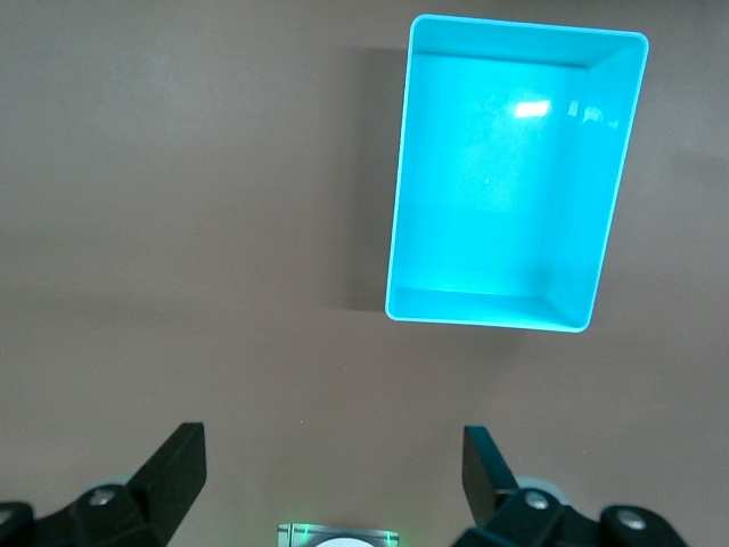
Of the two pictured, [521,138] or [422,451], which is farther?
[422,451]

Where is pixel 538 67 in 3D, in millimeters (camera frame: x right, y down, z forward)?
(210, -254, 536)

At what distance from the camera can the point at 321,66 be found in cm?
53.7

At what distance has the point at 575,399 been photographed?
64.9 cm

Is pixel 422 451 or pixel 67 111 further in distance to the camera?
pixel 422 451

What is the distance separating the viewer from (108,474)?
0.68m

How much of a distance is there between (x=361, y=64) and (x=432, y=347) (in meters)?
0.38

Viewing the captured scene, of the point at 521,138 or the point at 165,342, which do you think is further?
the point at 165,342

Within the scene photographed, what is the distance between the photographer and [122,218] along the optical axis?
582mm

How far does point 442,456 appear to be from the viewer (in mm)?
673

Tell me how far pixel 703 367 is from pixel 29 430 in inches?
39.69

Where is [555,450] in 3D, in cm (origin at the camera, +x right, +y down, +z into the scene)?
(28.8, 26.9, 67.1)

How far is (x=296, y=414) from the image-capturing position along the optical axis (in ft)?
2.15

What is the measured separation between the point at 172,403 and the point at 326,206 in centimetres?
37.3

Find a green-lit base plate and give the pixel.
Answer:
[338, 533]

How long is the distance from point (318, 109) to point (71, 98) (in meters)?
0.31

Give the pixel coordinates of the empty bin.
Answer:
[400,234]

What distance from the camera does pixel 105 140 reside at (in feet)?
1.83

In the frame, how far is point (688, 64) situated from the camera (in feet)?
1.76
